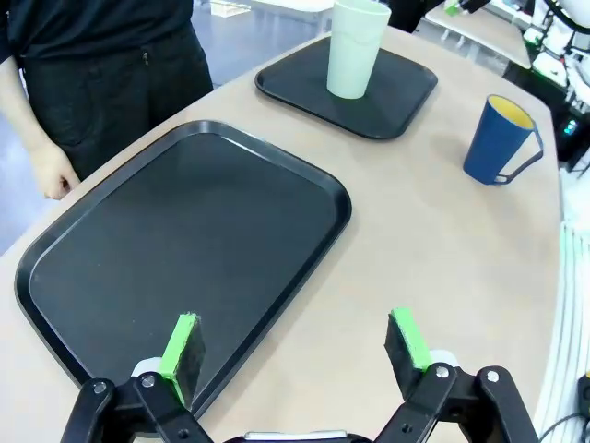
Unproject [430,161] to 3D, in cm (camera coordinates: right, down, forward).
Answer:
(19.9, -9.8, 45.6)

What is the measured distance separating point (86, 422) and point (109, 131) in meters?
0.554

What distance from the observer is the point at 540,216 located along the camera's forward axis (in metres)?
0.421

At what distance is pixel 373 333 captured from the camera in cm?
29.7

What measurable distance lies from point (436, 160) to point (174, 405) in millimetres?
476

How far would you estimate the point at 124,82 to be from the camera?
47.6cm

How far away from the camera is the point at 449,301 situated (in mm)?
324

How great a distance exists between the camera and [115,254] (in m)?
0.314

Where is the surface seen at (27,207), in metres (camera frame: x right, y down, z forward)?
(-1.454, -0.115, 1.401)

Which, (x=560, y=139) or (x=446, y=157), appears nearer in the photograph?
(x=446, y=157)

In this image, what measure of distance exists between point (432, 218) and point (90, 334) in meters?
0.400

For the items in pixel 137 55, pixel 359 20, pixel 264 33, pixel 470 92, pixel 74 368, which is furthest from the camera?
pixel 264 33

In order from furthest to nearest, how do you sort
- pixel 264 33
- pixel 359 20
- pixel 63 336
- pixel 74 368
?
pixel 264 33 → pixel 359 20 → pixel 63 336 → pixel 74 368

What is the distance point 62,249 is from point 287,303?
0.256m

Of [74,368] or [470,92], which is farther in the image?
[470,92]

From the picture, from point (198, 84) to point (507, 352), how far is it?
2.254ft

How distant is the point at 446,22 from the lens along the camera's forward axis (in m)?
1.372

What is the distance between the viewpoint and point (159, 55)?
501 mm

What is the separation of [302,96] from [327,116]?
76 millimetres

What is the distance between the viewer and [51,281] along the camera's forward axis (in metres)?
0.285

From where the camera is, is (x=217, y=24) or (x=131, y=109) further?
(x=217, y=24)

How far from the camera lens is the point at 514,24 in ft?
8.086

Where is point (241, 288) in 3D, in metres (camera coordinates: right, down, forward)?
(-0.050, 0.057, 0.309)
